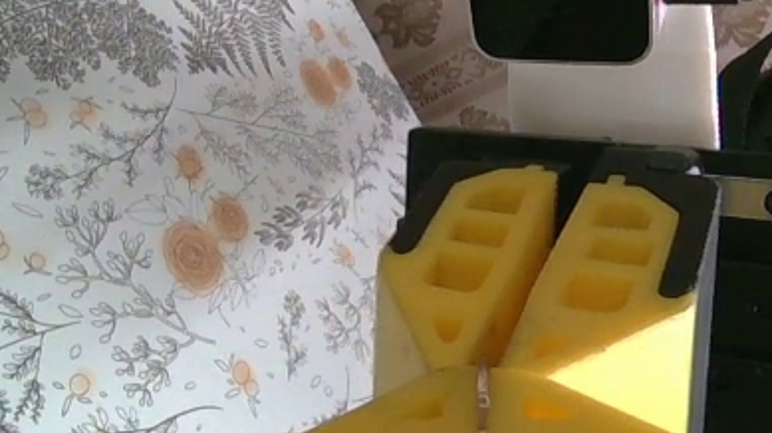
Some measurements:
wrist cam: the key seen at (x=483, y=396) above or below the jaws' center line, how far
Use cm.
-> 1.0 centimeters up.
